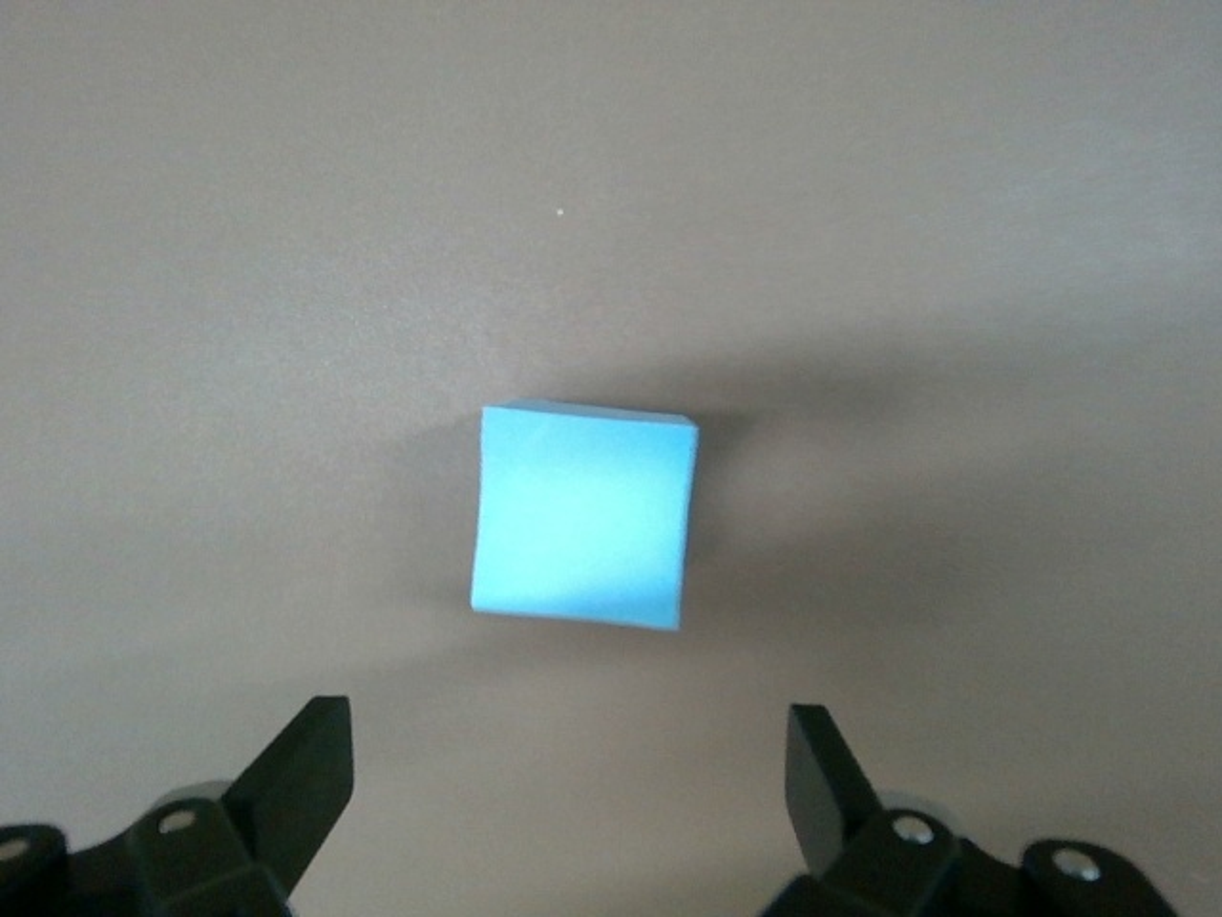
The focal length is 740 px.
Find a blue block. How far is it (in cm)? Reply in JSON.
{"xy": [583, 486], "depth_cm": 20.8}
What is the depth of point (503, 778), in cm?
28.3
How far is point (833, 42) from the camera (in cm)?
25.2
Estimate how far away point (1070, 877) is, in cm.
9.4
